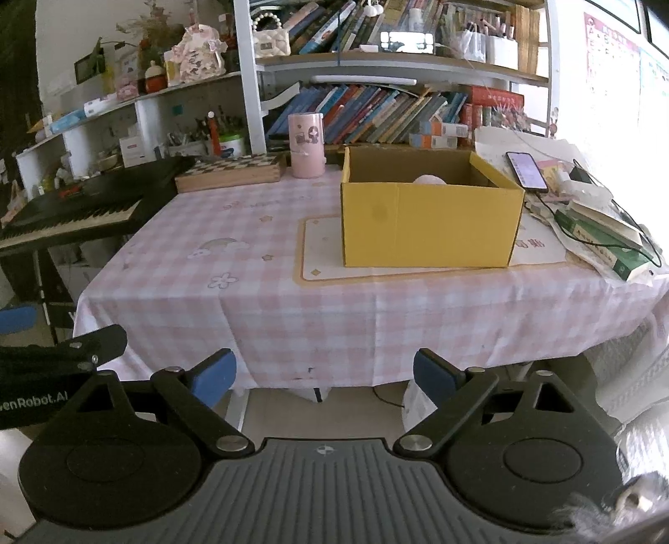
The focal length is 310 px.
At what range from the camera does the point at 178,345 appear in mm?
448

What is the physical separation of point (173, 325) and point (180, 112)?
0.998m

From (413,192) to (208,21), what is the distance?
3.196 ft

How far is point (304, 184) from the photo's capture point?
2.372 ft

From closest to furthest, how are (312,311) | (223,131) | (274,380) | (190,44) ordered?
(312,311)
(274,380)
(190,44)
(223,131)

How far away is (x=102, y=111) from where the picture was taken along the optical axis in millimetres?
798

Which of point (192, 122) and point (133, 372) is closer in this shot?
point (133, 372)

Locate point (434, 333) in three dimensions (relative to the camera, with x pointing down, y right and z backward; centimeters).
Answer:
(7.7, 15.6, -41.3)

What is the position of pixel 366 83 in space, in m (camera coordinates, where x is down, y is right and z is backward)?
(-0.583, 0.131, -0.801)

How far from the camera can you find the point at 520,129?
0.785 m

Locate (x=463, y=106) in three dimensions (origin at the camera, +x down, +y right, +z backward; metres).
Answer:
(-0.550, 0.454, -0.818)

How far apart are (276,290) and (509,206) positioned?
0.321m

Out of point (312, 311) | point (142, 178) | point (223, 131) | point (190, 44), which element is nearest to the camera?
point (312, 311)

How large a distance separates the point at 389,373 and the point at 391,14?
95.6 cm

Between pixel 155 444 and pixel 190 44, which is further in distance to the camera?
pixel 190 44

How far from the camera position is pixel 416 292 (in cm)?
38.0

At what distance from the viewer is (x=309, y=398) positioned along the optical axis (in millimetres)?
1081

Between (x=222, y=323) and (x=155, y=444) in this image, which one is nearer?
(x=155, y=444)

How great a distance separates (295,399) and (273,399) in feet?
0.274

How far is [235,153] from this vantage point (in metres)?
0.918

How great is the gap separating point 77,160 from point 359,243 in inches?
49.37

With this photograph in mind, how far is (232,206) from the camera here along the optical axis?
0.639 m

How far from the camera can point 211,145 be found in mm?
995
